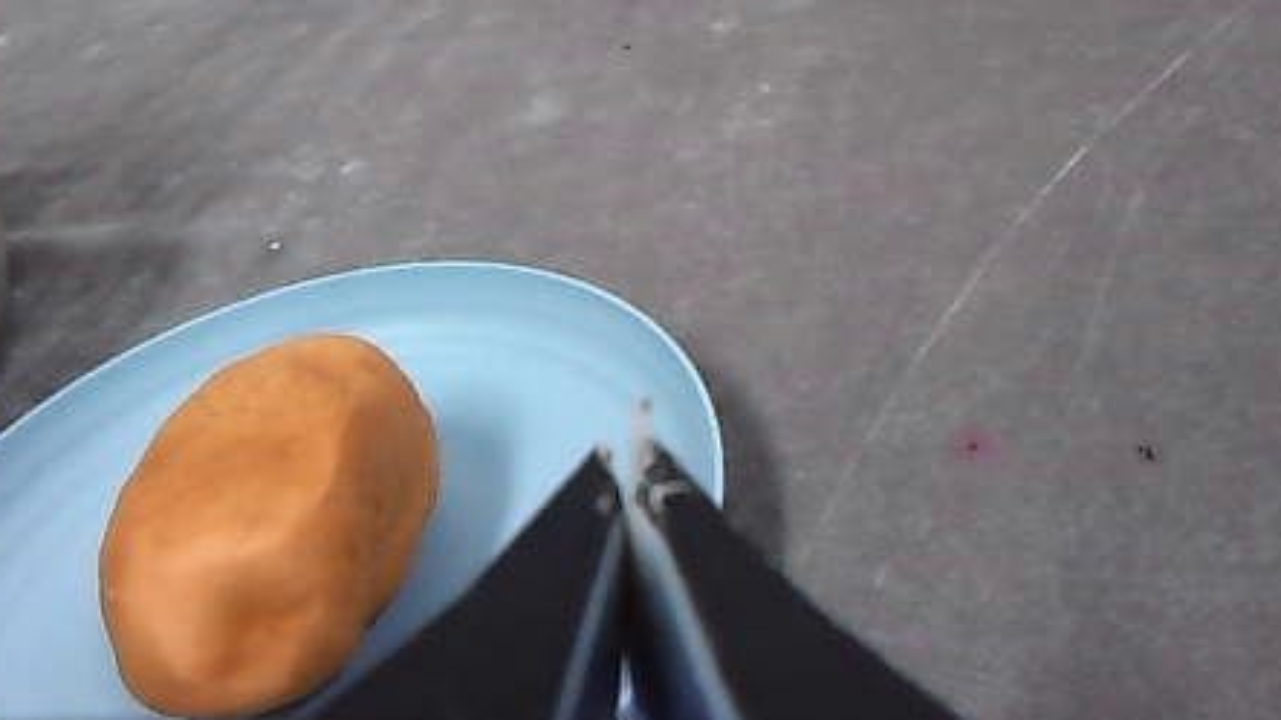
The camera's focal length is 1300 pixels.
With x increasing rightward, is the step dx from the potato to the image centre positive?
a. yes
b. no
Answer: a. yes
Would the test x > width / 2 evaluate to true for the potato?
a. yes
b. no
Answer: b. no
